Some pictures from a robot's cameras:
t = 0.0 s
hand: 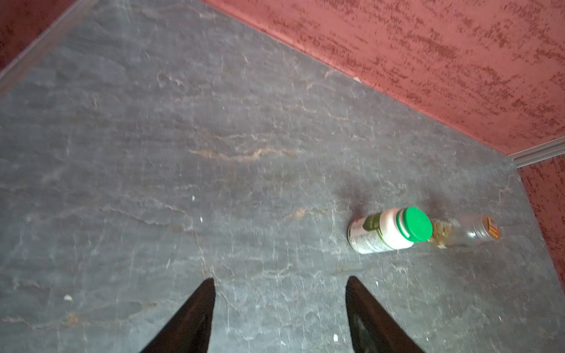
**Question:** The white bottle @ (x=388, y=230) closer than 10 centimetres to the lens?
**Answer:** No

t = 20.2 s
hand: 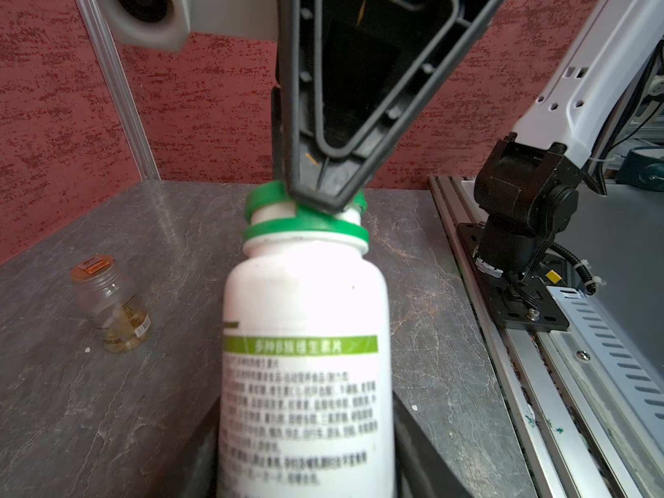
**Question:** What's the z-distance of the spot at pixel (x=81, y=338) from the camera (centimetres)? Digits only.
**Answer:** 30.2

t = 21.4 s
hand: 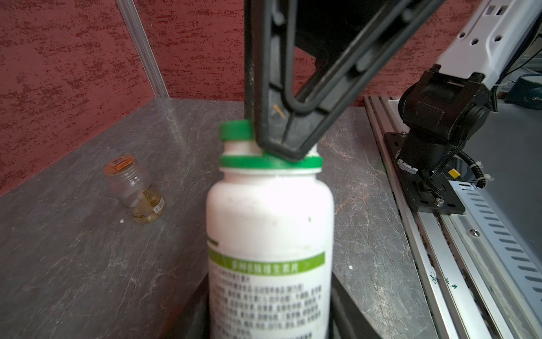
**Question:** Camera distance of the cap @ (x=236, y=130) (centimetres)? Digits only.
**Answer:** 6.1

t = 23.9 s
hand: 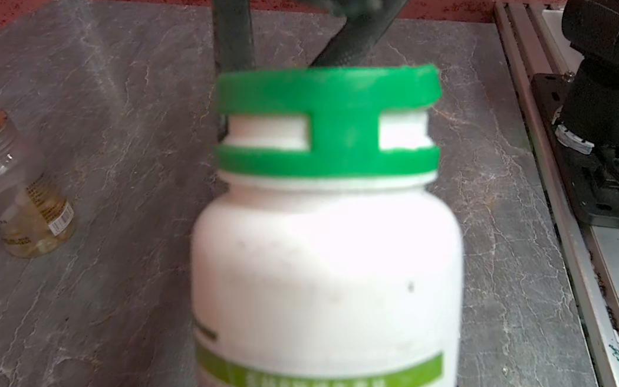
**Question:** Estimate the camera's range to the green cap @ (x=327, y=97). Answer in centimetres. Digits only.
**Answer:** 5.5

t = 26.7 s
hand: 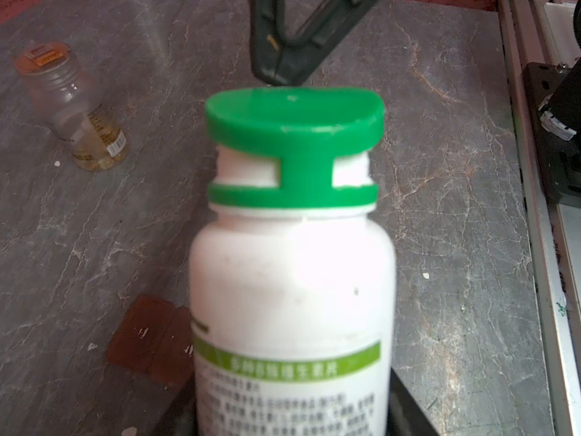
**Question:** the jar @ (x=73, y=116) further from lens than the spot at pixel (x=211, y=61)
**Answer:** No

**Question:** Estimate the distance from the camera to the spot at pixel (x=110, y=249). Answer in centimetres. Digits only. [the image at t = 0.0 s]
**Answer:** 22.0

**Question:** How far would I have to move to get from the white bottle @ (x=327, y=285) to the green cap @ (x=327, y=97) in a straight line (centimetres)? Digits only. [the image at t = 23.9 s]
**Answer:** 2.4

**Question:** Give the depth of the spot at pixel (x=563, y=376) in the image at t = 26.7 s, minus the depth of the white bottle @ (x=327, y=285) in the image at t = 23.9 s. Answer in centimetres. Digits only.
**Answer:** 14.2

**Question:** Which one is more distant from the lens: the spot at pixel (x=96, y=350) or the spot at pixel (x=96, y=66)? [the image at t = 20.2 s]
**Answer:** spot at pixel (x=96, y=66)

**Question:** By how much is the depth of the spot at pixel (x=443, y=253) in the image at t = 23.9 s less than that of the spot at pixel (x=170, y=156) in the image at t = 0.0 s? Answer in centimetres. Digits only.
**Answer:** 21.6

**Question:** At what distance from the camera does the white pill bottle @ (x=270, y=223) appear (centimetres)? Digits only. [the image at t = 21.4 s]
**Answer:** 5.6

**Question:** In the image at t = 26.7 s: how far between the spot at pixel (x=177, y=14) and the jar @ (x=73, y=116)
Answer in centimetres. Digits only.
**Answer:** 30.3

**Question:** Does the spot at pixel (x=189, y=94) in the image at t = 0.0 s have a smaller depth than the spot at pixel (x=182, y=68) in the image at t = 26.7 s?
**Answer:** Yes

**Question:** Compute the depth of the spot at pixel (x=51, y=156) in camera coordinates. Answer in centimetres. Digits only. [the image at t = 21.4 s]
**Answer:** 44.9

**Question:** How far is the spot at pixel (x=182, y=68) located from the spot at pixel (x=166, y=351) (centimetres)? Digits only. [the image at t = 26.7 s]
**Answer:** 32.3

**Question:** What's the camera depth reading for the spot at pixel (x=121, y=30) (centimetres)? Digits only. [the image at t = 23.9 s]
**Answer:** 57.1

